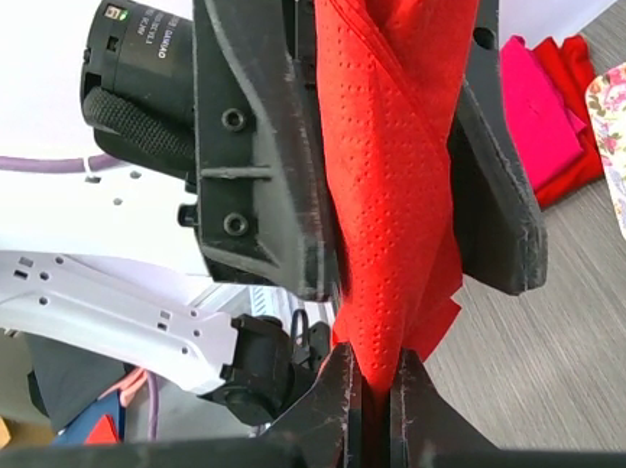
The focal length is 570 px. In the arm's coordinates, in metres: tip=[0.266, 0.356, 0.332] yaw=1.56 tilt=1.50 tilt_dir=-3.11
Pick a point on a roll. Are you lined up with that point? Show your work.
Roll: at (391, 135)
Where the gripper would land if lowered vertically: (381, 360)
Gap right in the image ≈ 0.041 m
Gap up in the image ≈ 0.008 m
Image right, in the arm's axes = (cos(yaw), sin(yaw)) = (cos(1.56), sin(1.56)) = (0.011, 1.000)
Image up, in the arm's axes = (-sin(yaw), cos(yaw)) = (-1.000, 0.011)
Move = gap right × image right + gap up × image up = 0.041 × (0.011, 1.000) + 0.008 × (-1.000, 0.011) = (-0.008, 0.041) m
New position = tip + move = (0.266, 0.356) + (-0.008, 0.041) = (0.258, 0.397) m
Length of the move = √((-0.008)² + 0.041²) = 0.042 m
Lined up (within 0.02 m)? 0.042 ≥ 0.02, so no
